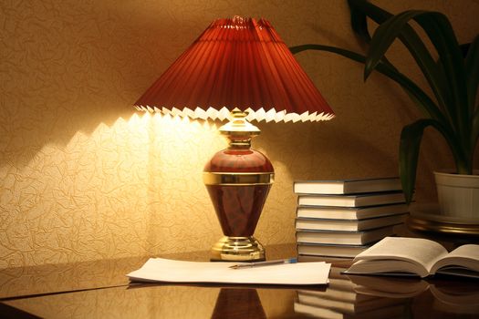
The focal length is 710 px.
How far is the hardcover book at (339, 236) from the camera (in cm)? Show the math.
Edges: (296, 239), (392, 234)
Real size ≈ 17.7 cm
Size in the image = √((392 - 296)² + (239 - 234)²) = 96 px
Distance from the camera = focal length × real size / size in the image = 710 × 17.7 / 96 = 130.9 cm
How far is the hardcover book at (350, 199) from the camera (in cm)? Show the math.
Edges: (297, 202), (405, 198)
Real size ≈ 20.0 cm
Size in the image = √((405 - 297)² + (202 - 198)²) = 108 px
Distance from the camera = focal length × real size / size in the image = 710 × 20.0 / 108 = 131.5 cm
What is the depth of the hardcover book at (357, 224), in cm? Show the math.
Edges: (295, 226), (403, 221)
Real size ≈ 20.1 cm
Size in the image = √((403 - 295)² + (226 - 221)²) = 108 px
Distance from the camera = focal length × real size / size in the image = 710 × 20.1 / 108 = 132.1 cm
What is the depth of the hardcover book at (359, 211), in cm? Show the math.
Edges: (296, 214), (407, 211)
Real size ≈ 20.6 cm
Size in the image = √((407 - 296)² + (214 - 211)²) = 111 px
Distance from the camera = focal length × real size / size in the image = 710 × 20.6 / 111 = 131.8 cm
